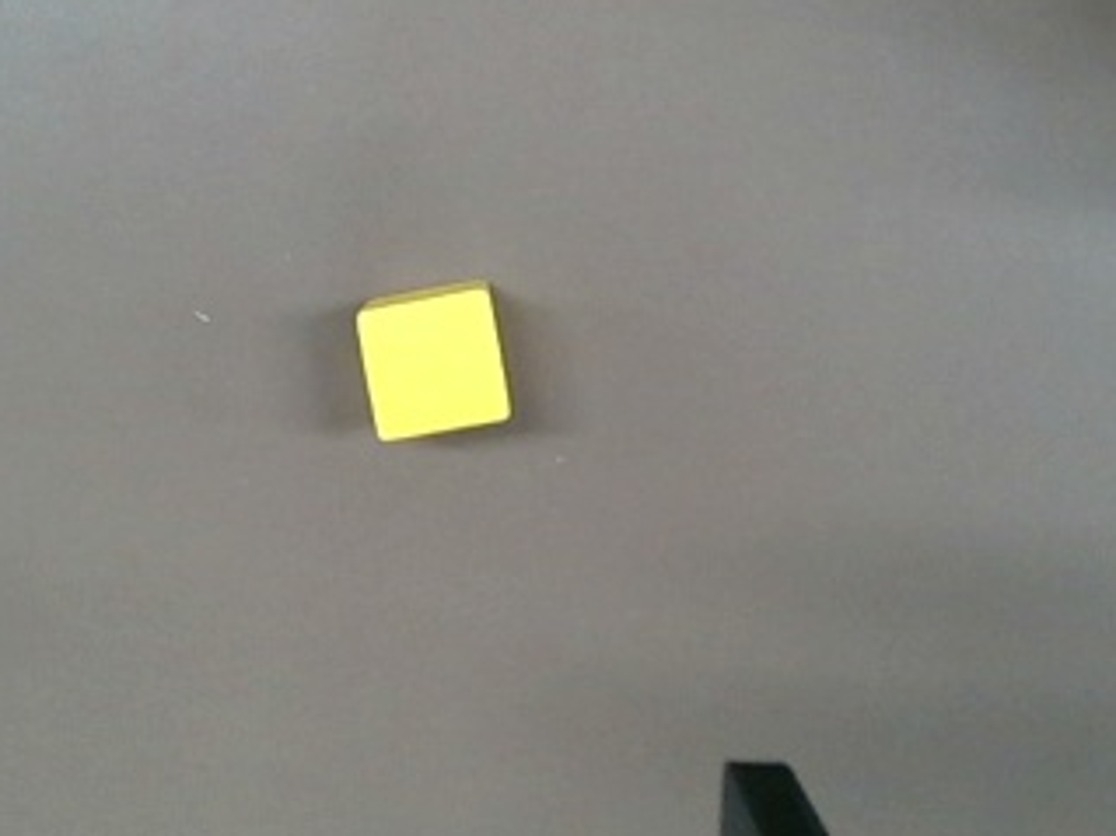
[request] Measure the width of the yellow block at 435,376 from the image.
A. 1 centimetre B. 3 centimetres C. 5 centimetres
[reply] C. 5 centimetres
